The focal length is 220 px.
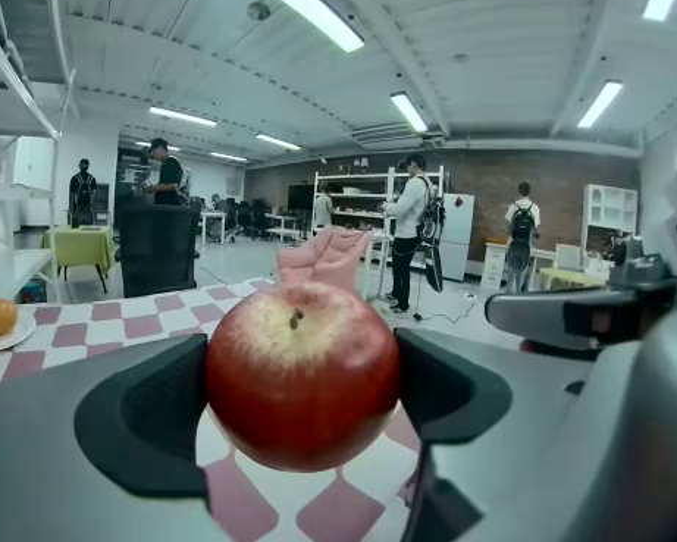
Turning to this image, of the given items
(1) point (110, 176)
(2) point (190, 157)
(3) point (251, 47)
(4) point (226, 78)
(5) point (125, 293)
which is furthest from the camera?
(2) point (190, 157)

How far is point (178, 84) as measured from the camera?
2.101 meters

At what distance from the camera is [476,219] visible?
4114mm

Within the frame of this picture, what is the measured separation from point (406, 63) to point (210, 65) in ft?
7.837

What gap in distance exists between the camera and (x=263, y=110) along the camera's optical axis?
337.9 cm

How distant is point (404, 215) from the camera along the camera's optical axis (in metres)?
2.131

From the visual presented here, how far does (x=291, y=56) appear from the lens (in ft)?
6.265

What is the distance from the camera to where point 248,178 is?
222.72 inches

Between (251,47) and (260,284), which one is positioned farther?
(251,47)

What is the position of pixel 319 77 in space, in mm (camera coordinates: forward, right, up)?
(2391, -183, 2709)

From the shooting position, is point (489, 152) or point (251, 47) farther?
point (489, 152)

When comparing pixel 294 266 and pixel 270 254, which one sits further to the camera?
pixel 270 254

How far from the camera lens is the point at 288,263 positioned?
6.809 feet

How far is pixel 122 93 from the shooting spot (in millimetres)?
1889

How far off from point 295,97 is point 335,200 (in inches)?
108.25

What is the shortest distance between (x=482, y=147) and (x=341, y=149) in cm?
327.0

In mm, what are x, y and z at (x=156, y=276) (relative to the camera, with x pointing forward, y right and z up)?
(1195, -1199, -84)

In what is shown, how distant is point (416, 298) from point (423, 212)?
129.1 cm

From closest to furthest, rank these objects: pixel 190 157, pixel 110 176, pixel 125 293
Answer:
pixel 125 293 → pixel 110 176 → pixel 190 157

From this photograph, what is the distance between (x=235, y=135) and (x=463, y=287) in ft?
19.409

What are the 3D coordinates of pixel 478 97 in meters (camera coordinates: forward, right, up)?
(2.520, 2.248, 2.488)

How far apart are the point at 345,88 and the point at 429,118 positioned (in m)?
1.755

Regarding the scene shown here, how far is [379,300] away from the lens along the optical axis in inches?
107.69
